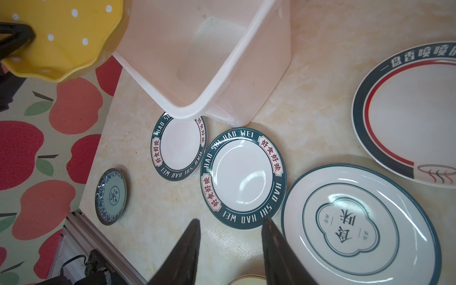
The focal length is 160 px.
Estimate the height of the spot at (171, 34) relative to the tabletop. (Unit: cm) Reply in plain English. It's 5.8 cm up.
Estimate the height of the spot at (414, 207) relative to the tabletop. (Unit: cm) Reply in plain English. Its height is 1.5 cm.
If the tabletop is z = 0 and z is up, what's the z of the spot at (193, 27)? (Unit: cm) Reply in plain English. It's 2.7 cm up.
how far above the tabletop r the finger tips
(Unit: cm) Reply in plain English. I'd estimate 22.1 cm.
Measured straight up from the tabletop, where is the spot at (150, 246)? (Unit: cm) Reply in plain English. Its height is 0.0 cm.
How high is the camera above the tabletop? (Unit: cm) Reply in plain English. It's 31.3 cm up.
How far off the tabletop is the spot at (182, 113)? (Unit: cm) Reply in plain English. It's 18.0 cm up.
